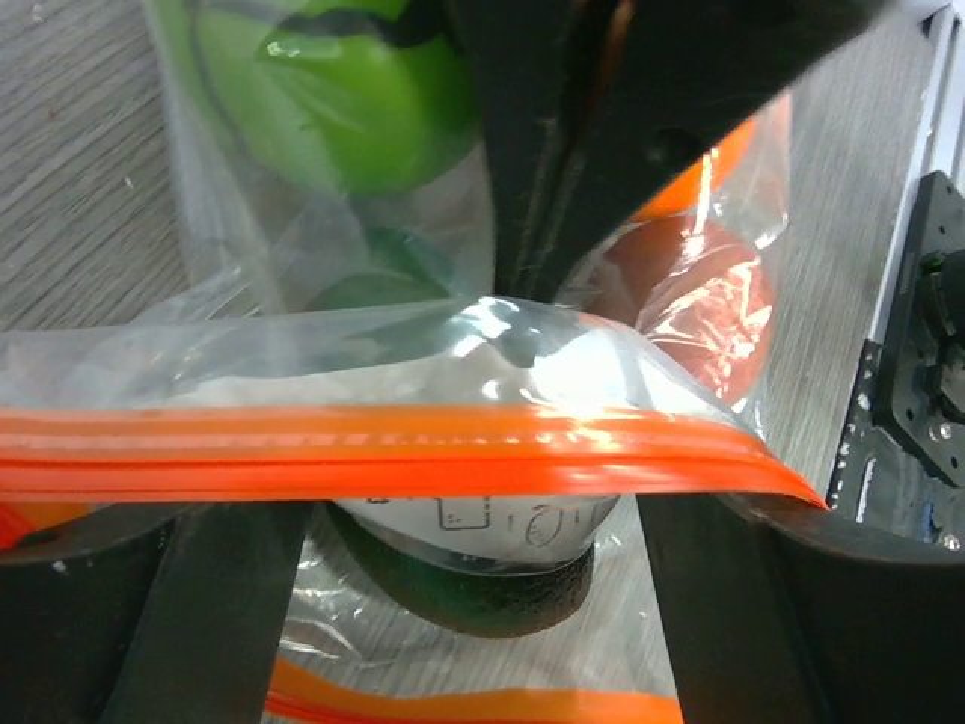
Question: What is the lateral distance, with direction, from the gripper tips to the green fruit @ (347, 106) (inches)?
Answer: left by 1 in

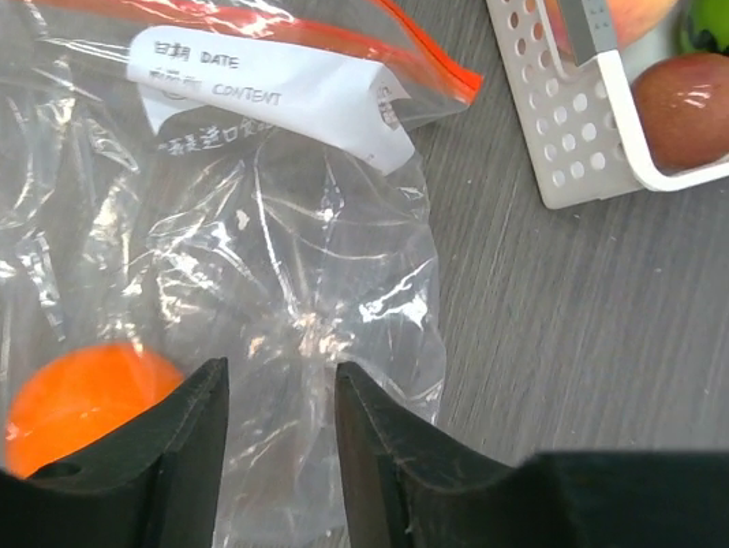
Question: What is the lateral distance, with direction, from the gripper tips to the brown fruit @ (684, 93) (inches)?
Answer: right by 8 in

